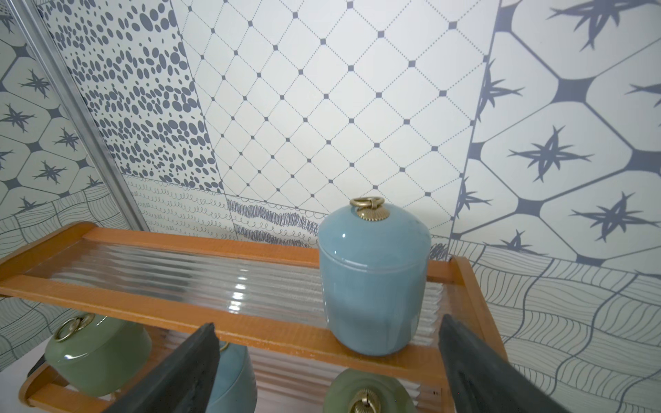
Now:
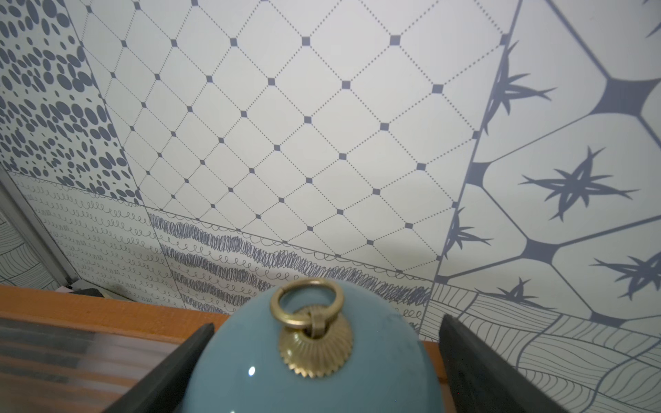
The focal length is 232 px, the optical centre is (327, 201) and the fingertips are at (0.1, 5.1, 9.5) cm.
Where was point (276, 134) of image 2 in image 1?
[328, 132]
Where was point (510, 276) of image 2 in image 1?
[509, 229]
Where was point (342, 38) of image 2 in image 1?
[375, 64]
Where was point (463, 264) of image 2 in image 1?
[472, 222]
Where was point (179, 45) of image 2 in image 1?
[262, 76]
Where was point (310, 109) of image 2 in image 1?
[353, 113]
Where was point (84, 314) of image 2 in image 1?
[219, 247]
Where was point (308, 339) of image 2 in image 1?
[370, 209]
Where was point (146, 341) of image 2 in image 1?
[259, 262]
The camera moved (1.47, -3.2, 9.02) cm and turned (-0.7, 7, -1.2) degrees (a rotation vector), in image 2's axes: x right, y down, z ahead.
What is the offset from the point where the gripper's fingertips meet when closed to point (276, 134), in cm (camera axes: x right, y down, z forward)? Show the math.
Same point in image 1: (328, 132)
Lens distortion: small
Corrected for the turn = (328, 132) rotated by (0.7, -7, 1.2) degrees = (301, 128)
Parallax in x = 301 - 276 = 25 px
Pixels from centre = 301 - 327 = -26 px
Depth = (focal length * move right - pixels from centre * move ahead) / parallax = (232 * 1.47 - (-26) * 9.02) / 25 = (341.04 - (-234.52)) / 25 = 575.56 / 25 = 23.0 cm
Right of the camera ~ -5.0 cm
Down from the camera ~ -6.2 cm
Offset = (right, down, depth) - fingertips = (-5.0, -6.2, 23.0) - (0.1, 5.1, 9.5) = (-5.1, -11.3, 13.5) cm
Would closing now pinch that exact spot? no
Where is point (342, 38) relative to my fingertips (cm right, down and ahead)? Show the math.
Same point in image 1: (375, 64)
Lens distortion: small, but non-square pixels can throw off triangulation
Estimated depth ~ 17.3 cm
Right of the camera ~ 1.1 cm
Down from the camera ~ -11.4 cm
Offset = (right, down, depth) - fingertips = (1.1, -11.4, 17.3) - (0.1, 5.1, 9.5) = (1.0, -16.5, 7.8) cm
Would closing now pinch that exact spot? no
